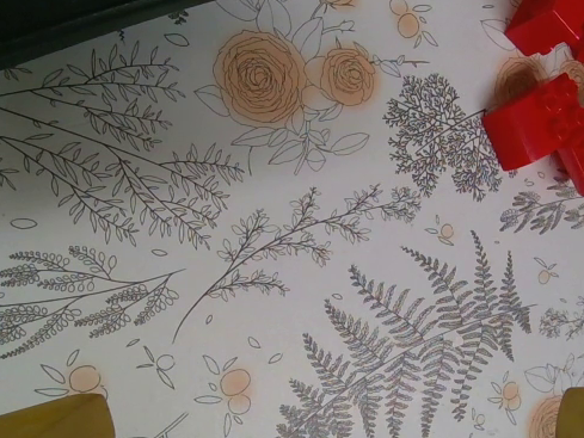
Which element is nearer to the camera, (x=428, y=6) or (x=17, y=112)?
(x=17, y=112)

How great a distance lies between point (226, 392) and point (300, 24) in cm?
16.2

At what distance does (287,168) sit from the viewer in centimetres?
20.5

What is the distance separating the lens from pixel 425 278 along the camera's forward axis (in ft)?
0.746

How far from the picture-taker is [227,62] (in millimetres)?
197

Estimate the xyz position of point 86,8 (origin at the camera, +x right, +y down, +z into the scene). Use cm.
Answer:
(-6.2, -6.4, 14.9)

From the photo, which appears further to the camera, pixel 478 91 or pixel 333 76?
pixel 478 91

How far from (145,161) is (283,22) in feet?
0.277

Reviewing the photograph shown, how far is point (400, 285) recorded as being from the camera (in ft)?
0.731

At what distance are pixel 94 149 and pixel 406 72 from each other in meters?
0.144

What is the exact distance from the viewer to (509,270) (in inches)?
9.66

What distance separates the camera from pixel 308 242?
0.208 meters

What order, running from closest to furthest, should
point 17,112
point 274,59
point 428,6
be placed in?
1. point 17,112
2. point 274,59
3. point 428,6

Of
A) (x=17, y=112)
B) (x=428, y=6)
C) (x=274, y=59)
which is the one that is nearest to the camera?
(x=17, y=112)

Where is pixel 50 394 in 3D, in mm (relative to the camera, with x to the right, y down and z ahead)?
(-89, 65, 174)

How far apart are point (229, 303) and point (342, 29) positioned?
13.2 centimetres

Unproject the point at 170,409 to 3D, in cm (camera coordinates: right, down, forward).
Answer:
(-4.9, 7.7, 18.8)

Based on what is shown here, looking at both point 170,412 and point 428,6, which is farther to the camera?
point 428,6

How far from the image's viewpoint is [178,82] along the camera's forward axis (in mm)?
191

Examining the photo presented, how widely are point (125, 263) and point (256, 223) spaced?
2.11 inches

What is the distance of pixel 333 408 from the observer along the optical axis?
0.211 meters

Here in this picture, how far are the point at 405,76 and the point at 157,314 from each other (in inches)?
6.16

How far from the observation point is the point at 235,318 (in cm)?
19.7
